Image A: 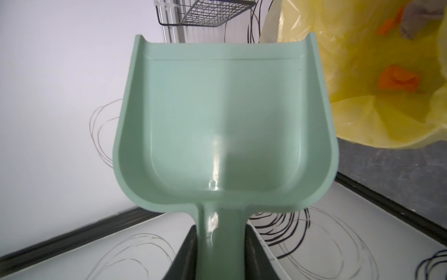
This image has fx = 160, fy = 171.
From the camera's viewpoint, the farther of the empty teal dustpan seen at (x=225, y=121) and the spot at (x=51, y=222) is the spot at (x=51, y=222).
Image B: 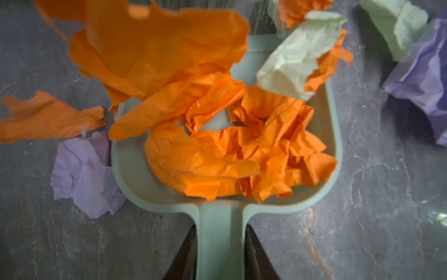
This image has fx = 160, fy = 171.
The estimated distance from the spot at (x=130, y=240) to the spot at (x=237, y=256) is 10.5 centimetres.
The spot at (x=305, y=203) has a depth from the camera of 8.0 centimetres.
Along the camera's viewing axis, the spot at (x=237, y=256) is 7.0 centimetres out.
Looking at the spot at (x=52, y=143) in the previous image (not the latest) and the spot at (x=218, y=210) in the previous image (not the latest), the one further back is the spot at (x=52, y=143) in the previous image (not the latest).
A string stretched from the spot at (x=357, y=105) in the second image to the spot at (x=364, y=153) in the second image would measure 3.5 centimetres.
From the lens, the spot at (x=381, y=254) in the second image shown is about 11.3 centimetres away.
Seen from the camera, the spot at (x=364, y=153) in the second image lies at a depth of 11.9 centimetres.
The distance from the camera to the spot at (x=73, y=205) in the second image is 13.5 centimetres.
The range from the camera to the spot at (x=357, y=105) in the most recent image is 12.1 centimetres.
